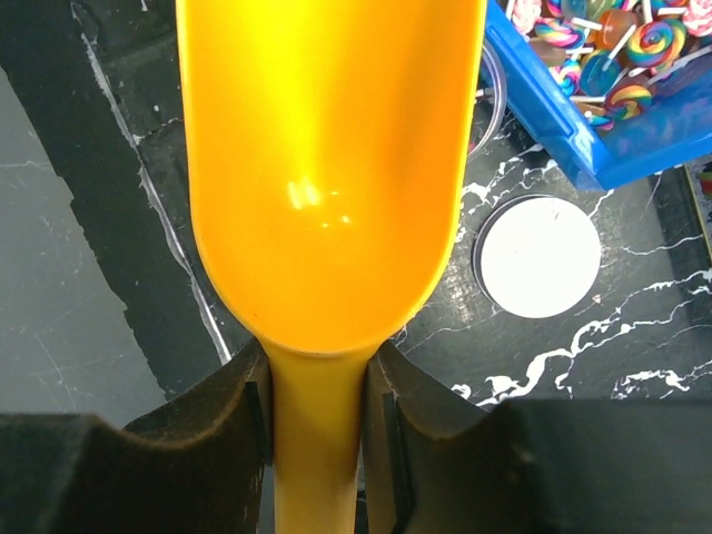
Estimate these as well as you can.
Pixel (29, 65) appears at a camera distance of 0.292 m.
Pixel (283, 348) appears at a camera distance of 0.107 m.
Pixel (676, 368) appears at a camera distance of 0.367 m.
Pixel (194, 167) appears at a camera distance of 0.104 m.
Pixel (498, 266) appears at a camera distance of 0.331 m.
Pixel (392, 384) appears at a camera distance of 0.094 m.
